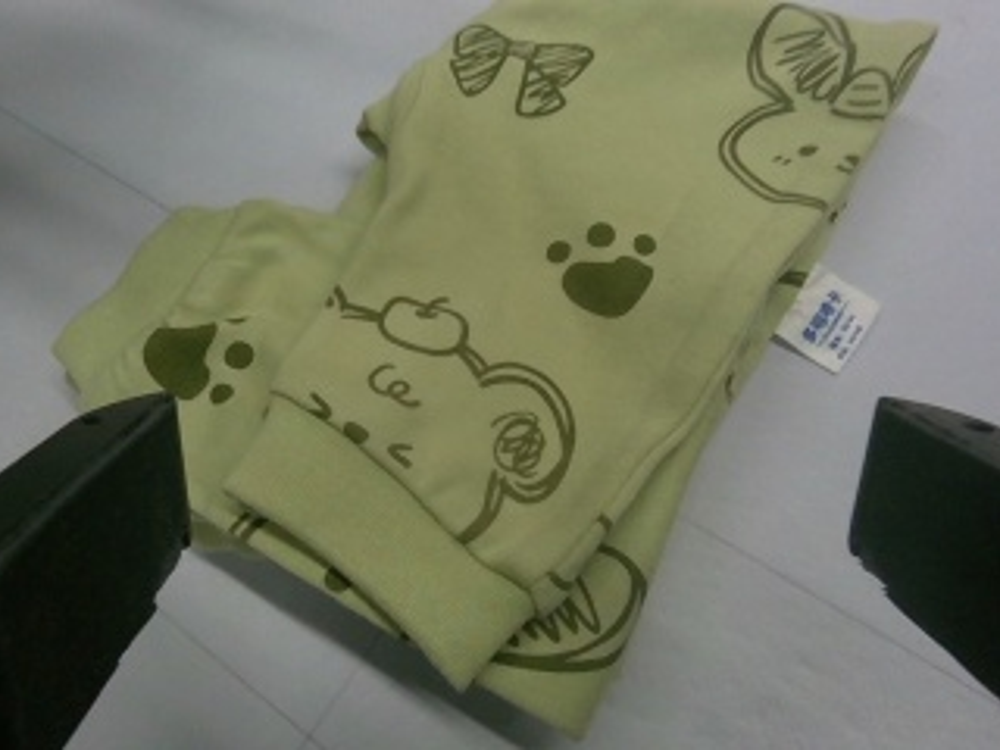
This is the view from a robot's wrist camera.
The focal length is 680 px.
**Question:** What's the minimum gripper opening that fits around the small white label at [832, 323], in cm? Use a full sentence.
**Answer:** From the image, the width of the small white label at [832, 323] is estimated at 2.1 centimetres.

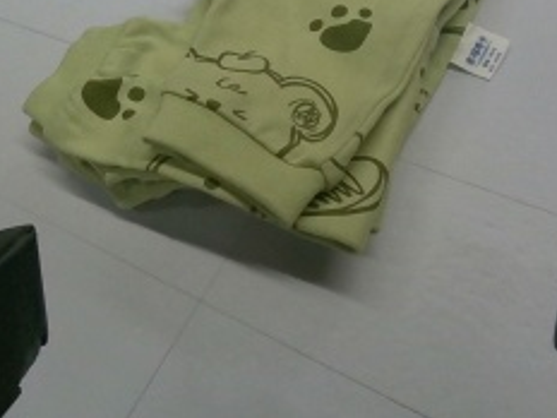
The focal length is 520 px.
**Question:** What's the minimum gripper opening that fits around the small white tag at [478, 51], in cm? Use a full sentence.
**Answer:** From the image, the width of the small white tag at [478, 51] is estimated at 2.0 centimetres.

